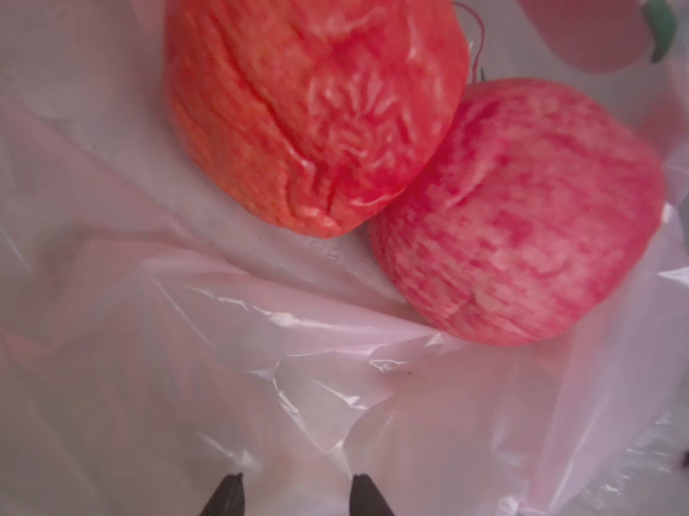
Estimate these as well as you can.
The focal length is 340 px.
Q1. Tell me the along-axis distance from the gripper's tips to the smoother apple at column 519, row 214.
A1. 2.0 centimetres

Q2. Tell me the along-axis distance from the gripper's tips to the wrinkled apple at column 315, row 104.
A2. 1.0 centimetres

Q3. Horizontal and vertical move so the jaws point at the wrinkled apple at column 315, row 104?
A3. right by 0.3 centimetres, up by 8.9 centimetres

